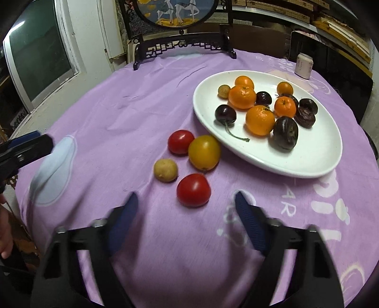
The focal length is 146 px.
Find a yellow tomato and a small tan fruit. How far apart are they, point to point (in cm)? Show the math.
Yellow tomato: at (203, 152), depth ~ 14.3 cm
Small tan fruit: at (165, 170), depth ~ 14.6 cm
Gap across the image ~ 4.2 cm
Depth gap = 14.6 - 14.3 = 0.3 cm
Distance = sqrt(gap across the image**2 + depth gap**2) = sqrt(4.2**2 + 0.3**2) = 4.2 cm
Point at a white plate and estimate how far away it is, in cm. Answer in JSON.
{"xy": [308, 163], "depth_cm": 13.9}
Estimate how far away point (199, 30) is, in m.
0.866
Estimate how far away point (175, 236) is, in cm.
12.0
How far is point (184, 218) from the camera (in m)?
0.131
